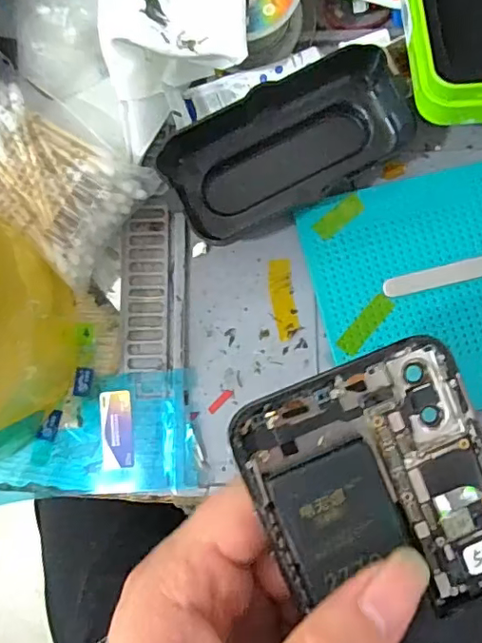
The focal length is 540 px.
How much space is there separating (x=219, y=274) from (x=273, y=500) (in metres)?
0.128

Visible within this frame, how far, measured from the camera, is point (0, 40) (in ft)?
0.837

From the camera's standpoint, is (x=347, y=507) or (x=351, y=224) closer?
(x=347, y=507)

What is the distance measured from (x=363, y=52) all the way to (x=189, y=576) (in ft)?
0.730

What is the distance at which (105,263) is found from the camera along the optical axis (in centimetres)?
27.0

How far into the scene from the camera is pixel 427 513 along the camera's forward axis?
0.154 m

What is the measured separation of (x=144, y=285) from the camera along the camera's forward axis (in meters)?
0.261

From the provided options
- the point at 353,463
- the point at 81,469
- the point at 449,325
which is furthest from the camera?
the point at 81,469

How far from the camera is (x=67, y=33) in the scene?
250mm

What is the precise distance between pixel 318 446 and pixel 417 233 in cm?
13.2

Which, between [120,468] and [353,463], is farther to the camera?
[120,468]

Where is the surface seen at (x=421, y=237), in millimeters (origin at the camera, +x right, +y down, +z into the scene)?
(85, -39, 244)

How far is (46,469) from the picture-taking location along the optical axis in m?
0.261

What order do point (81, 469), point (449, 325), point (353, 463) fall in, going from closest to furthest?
point (353, 463), point (449, 325), point (81, 469)

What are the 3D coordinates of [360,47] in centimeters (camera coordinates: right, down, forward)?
(5.4, -12.2, 23.9)

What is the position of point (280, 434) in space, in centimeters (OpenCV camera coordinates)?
(1.2, 3.4, 15.7)

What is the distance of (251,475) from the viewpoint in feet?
0.503

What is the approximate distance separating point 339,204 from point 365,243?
0.022 meters

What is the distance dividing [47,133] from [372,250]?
0.155 metres

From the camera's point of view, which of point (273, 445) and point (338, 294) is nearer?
point (273, 445)

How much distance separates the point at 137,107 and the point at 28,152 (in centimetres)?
5.2

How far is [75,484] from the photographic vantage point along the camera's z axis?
25.9 cm

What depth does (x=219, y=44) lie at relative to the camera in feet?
0.763
